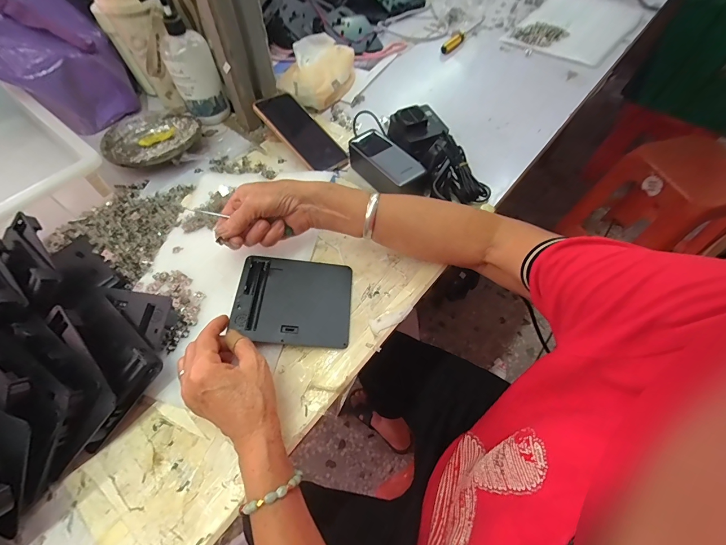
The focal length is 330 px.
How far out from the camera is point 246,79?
51.9cm

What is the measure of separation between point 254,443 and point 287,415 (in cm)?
6.1

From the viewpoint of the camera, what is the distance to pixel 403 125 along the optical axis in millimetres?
521

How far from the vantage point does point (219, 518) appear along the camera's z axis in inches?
11.81

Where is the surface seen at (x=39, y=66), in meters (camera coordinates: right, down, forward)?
(-0.488, -0.310, 0.501)

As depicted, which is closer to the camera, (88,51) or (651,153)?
(88,51)

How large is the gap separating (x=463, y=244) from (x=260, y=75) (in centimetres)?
42.6

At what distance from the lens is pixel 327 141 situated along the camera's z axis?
549 mm

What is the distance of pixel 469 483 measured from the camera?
0.345 metres

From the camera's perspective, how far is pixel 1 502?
253mm

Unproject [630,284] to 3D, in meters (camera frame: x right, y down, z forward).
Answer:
(0.189, 0.008, 0.236)

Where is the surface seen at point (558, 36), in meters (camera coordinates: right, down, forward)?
(0.417, -0.503, 0.711)

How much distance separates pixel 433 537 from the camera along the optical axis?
36.5 centimetres

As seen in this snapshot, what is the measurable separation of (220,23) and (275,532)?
0.581m

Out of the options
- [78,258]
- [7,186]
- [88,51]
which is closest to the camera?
[78,258]

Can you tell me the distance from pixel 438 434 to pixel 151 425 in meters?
0.453

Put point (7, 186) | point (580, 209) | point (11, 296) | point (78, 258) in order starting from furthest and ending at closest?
point (580, 209) > point (7, 186) > point (78, 258) > point (11, 296)

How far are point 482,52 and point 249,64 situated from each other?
1.800 ft

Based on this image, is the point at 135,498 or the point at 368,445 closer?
the point at 135,498

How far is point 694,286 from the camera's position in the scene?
0.204 m

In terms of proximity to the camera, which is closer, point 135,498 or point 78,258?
point 135,498

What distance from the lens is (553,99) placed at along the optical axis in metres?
0.759

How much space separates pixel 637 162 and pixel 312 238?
109.9 cm
